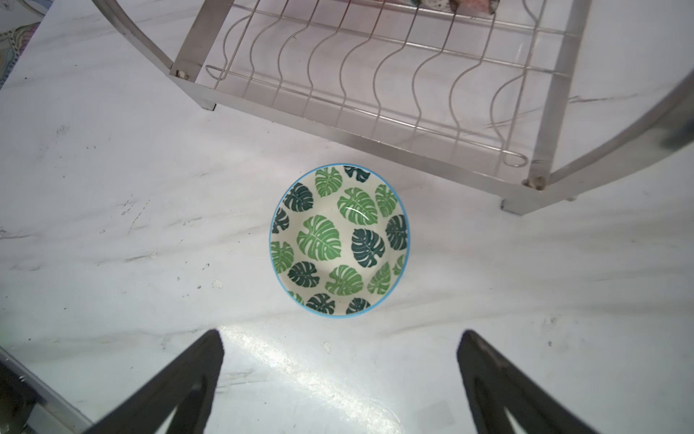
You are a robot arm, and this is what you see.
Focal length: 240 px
hey which is further back, pixel x=124, y=140 or pixel x=393, y=224 Between pixel x=124, y=140 and pixel x=393, y=224, the more distant from the lens is pixel x=124, y=140.
hey which is further back, pixel x=109, y=111 or pixel x=375, y=199 Between pixel x=109, y=111 and pixel x=375, y=199, the more distant from the lens is pixel x=109, y=111.
hey which is further back, pixel x=243, y=168 or pixel x=569, y=208 Between pixel x=243, y=168 and pixel x=569, y=208, the more distant from the lens is pixel x=243, y=168.
what is distance between pixel x=109, y=111 and pixel x=514, y=272
(Unit: inches) Measured in 3D, the distance from pixel x=109, y=111 to pixel x=514, y=272 is 21.8 in.
How much distance separates the camera from pixel x=514, y=272, in inches? The camera's distance to pixel x=514, y=272 comes out to 9.1 in.
I want to know how far pixel x=393, y=224 is from pixel x=243, y=168. (Unit: inches) In the real scene, pixel x=393, y=224 and pixel x=243, y=168 are separated by 7.8 in, point to point.
